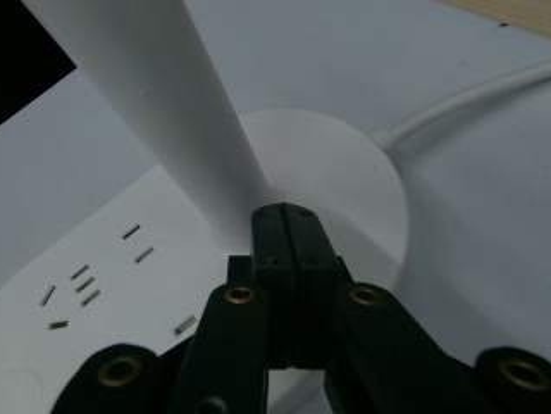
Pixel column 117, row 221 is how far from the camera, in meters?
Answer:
0.142 meters.
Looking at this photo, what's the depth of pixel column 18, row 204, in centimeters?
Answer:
20.9 centimeters.
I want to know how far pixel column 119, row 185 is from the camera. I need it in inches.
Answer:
7.7 inches.
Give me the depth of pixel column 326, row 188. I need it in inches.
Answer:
5.0 inches.
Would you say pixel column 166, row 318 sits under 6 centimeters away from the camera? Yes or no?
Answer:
No.
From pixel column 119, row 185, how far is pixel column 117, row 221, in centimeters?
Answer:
6.1 centimeters.
